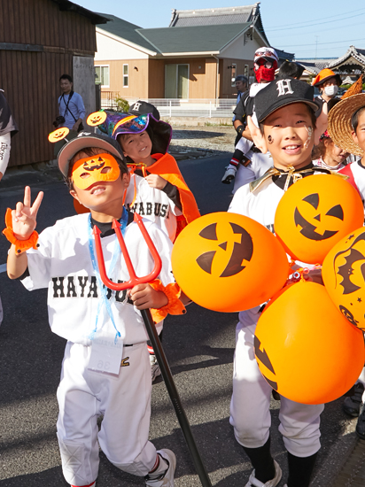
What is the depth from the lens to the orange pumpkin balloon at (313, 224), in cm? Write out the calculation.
Opposite edges: (285, 250), (355, 188)
Physical span parallel to the image plane: about 30.9 cm
Span in the image = sqrt((355 - 285)^2 + (250 - 188)^2) = 94 px
Focal length: about 580 px
Distance = focal length * physical span / span in the image = 580 * 30.9 / 94 = 190.7 cm
